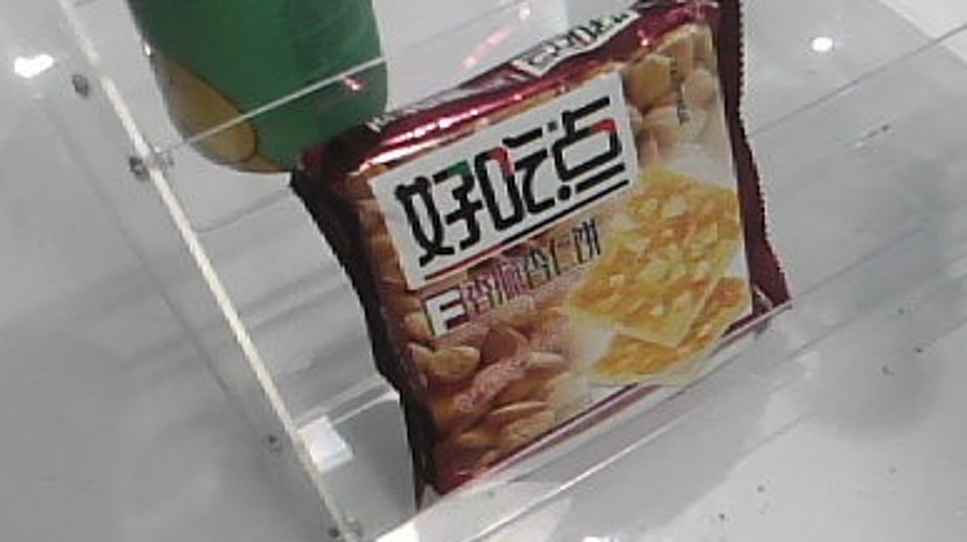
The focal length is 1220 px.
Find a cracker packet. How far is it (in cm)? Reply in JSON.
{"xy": [548, 231], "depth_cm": 36.0}
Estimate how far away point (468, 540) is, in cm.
40.4
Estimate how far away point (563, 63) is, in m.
0.352
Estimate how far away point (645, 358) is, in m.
0.409
